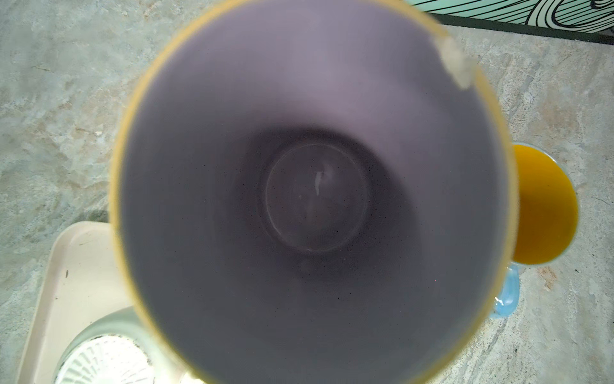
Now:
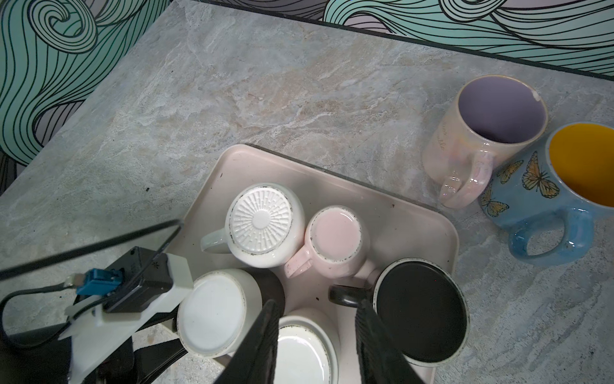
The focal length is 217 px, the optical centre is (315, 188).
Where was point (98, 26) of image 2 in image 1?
out of view
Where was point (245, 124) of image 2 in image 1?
[85, 180]
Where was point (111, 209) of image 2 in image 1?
out of view
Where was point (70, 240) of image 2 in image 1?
out of view
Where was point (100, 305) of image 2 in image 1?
moved
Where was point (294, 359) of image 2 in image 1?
out of view
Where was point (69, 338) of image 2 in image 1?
out of view
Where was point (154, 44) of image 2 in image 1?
out of view
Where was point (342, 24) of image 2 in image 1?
out of view
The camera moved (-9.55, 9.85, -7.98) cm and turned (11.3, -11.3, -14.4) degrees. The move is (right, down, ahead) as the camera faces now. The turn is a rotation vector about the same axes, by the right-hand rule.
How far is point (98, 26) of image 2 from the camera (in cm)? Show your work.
In image 1: out of view, so can't triangulate
Estimated depth ≈ 50.0 cm
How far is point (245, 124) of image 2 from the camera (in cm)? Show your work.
In image 1: (85, 180)
Lens distortion: small
Corrected for the turn = (85, 180) rotated by (-11.3, 11.3, 14.4) degrees = (165, 178)
Parallax in x = 165 - 245 = -80 px
Pixels from centre = 165 - 315 = -150 px
Depth = (focal length * move right - pixels from centre * move ahead) / parallax = (217 * (-9.55) - (-150) * (-7.98)) / (-80) = (-2072.35 - 1197) / (-80) = -3269.35 / (-80) = 40.9 cm
